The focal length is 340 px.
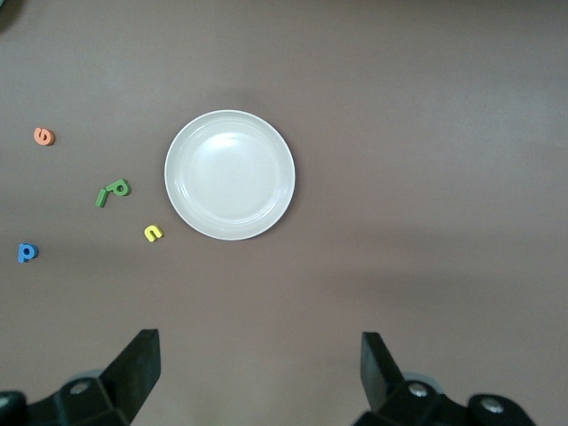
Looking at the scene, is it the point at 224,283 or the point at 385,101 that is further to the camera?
the point at 224,283

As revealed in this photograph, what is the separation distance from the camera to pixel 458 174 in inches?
21.59

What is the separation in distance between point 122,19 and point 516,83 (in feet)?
1.98

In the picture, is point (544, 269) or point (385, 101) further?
point (544, 269)

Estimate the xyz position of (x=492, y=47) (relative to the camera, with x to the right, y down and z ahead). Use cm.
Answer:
(31.1, -25.2, 51.3)

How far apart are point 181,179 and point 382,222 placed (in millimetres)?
329

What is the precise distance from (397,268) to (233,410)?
0.39 meters

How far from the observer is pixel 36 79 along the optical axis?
0.52 m

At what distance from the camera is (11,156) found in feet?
1.77

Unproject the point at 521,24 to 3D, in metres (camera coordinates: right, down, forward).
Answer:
(0.350, -0.283, 0.507)

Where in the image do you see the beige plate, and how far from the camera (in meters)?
(229, 175), 0.542 meters

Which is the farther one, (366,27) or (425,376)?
(425,376)

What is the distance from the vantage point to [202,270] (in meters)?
0.58

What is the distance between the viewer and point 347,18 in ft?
1.66

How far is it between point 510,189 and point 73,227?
0.72 metres

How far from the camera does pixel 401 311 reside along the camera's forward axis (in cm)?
59.1

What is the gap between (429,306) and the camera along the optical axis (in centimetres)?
58.9

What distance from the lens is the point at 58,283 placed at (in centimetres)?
58.1
